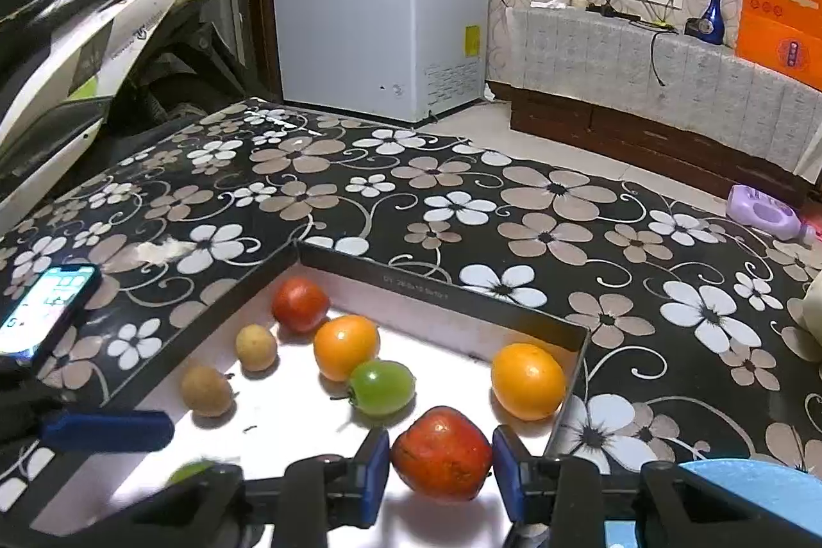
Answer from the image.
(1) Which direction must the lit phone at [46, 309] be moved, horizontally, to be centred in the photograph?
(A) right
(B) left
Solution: (A) right
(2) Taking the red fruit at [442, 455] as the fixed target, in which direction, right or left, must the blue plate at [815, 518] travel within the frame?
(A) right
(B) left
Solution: (B) left
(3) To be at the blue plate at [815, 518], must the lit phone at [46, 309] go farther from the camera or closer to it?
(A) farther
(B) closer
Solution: (B) closer
